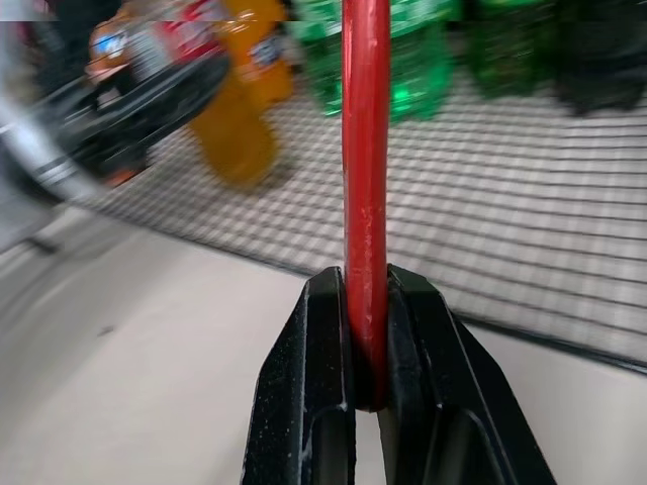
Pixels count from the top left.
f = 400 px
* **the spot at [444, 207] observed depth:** 9.1 inches
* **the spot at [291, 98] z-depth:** 15.9 inches
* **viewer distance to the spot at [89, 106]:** 7.7 inches
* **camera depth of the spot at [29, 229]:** 9.6 inches
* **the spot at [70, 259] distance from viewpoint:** 11.8 inches
